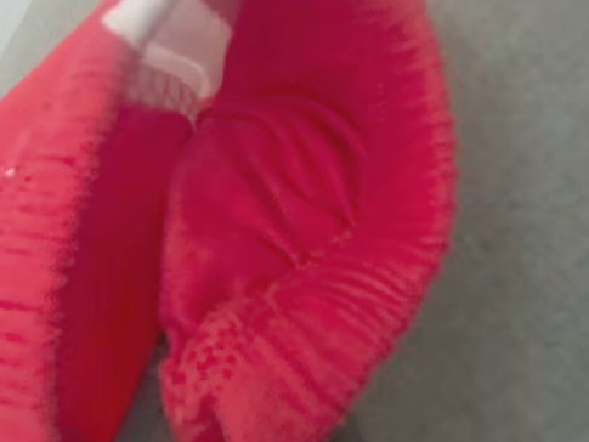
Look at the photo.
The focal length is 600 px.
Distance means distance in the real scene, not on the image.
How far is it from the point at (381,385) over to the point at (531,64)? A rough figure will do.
6 centimetres
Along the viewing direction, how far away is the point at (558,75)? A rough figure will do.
11 centimetres
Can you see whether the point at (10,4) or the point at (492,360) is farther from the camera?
the point at (10,4)
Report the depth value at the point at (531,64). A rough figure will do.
11 centimetres
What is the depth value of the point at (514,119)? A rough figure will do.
11 centimetres
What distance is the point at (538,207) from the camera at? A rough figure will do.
11 centimetres
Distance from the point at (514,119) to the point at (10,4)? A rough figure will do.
56 centimetres
